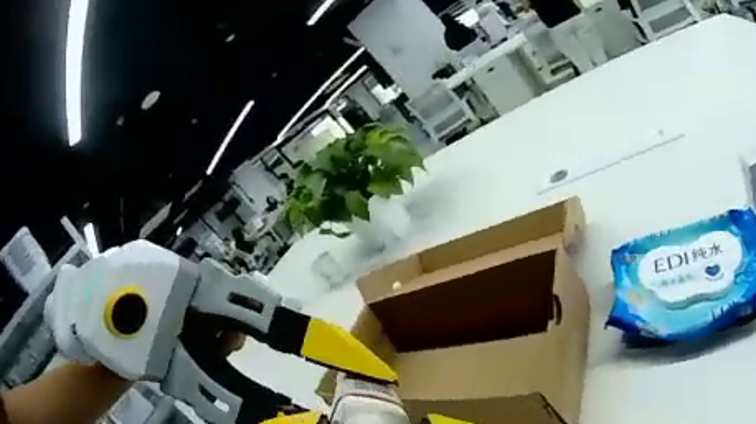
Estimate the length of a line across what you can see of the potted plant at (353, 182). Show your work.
Actual size ≈ 24.3 cm
Edges: (299, 166), (397, 195)
Apparent size = sqrt((397 - 299)^2 + (195 - 166)^2) = 102 px
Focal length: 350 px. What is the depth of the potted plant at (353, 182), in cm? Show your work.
Depth = focal length * actual size / apparent size = 350 * 24.3 / 102 = 83.4 cm
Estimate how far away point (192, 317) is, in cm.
18.8
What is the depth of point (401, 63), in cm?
512.1
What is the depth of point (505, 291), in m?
0.354
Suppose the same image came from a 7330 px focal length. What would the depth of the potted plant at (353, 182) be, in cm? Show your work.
Depth = focal length * actual size / apparent size = 7330 * 24.3 / 102 = 1746.3 cm
